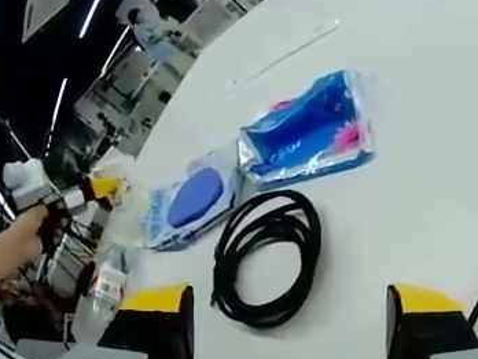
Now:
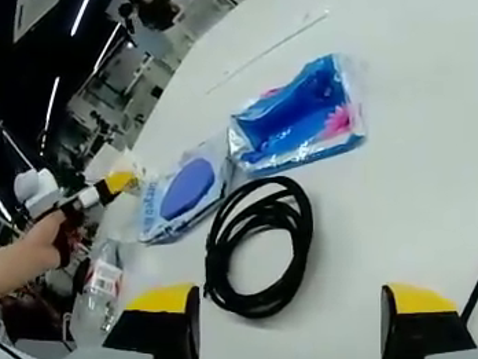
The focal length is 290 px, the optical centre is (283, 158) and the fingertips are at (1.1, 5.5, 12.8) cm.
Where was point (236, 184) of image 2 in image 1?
[245, 195]
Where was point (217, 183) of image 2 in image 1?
[226, 194]
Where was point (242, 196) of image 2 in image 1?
[251, 208]
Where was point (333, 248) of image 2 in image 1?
[340, 262]
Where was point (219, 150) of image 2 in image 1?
[227, 160]
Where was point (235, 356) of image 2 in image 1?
out of view
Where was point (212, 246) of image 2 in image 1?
[220, 256]
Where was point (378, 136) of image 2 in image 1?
[386, 153]
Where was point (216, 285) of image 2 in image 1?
[223, 294]
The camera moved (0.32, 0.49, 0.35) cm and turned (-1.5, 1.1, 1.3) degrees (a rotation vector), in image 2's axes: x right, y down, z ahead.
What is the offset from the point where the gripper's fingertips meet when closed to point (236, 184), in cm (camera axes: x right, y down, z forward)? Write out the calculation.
In image 1: (245, 195)
Lens distortion: small
Corrected for the turn = (245, 195) rotated by (1.5, -1.1, -1.3) degrees = (240, 188)
Disparity in x = 240 - 236 = 4 px, too small to triangulate
Depth ≈ 29.9 cm
Right of the camera = (x - centre x) × depth / focal length = (236 - 283) × 29.9 / 290 = -4.8 cm
Down from the camera = (y - centre y) × depth / focal length = (184 - 158) × 29.9 / 290 = 2.7 cm
Offset = (right, down, depth) - fingertips = (-4.8, 2.7, 29.9) - (1.1, 5.5, 12.8) = (-5.9, -2.8, 17.1) cm
If I closed now, would that point be between the fingertips? no
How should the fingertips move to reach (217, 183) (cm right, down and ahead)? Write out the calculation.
In image 1: (226, 194)
Lens distortion: small
Corrected for the turn = (226, 194) rotated by (1.5, -1.1, -1.3) degrees = (221, 188)
Disparity in y = 188 - 183 = 5 px, too small to triangulate
Depth ≈ 30.1 cm
Right of the camera = (x - centre x) × depth / focal length = (217 - 283) × 30.1 / 290 = -6.9 cm
Down from the camera = (y - centre y) × depth / focal length = (183 - 158) × 30.1 / 290 = 2.6 cm
Offset = (right, down, depth) - fingertips = (-6.9, 2.6, 30.1) - (1.1, 5.5, 12.8) = (-8.0, -2.9, 17.3) cm
If I closed now, would that point be between the fingertips? no
